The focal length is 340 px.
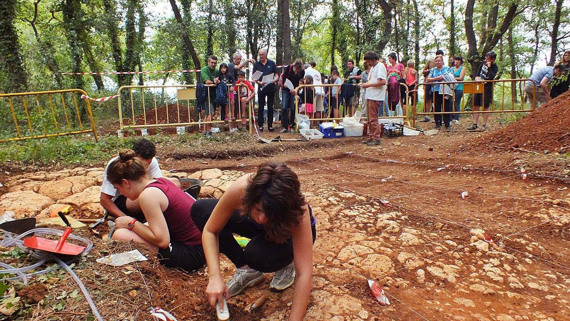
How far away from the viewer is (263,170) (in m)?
1.51

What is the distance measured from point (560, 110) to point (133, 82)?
1443 cm

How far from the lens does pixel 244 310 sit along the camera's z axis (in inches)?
75.9

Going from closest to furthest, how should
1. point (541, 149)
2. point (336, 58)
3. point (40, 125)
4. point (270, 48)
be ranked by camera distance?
point (541, 149) → point (40, 125) → point (270, 48) → point (336, 58)

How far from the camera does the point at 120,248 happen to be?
2.21 meters

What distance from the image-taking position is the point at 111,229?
2592mm

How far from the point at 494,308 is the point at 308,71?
7014 millimetres

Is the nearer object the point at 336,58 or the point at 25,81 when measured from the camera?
the point at 25,81

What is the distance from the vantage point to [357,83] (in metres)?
8.38

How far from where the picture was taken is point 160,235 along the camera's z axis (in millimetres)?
2197

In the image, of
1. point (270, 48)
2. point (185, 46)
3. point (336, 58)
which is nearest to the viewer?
point (185, 46)

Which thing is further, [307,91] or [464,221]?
[307,91]

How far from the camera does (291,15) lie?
1789cm

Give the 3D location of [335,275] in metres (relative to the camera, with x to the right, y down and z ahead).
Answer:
(0.33, 0.75, 2.21)

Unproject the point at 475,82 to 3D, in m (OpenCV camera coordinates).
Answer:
(4.26, -1.73, 7.61)

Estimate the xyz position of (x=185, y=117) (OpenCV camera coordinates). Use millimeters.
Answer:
(-3498, -1527, 12000)

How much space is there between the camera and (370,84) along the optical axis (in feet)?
21.6

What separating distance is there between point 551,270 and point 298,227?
176 centimetres

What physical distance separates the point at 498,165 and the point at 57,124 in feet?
23.7

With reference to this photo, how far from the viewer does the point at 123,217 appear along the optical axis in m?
2.60

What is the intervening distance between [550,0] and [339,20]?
31.1 ft

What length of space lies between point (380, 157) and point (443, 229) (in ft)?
10.1

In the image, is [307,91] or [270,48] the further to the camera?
[270,48]
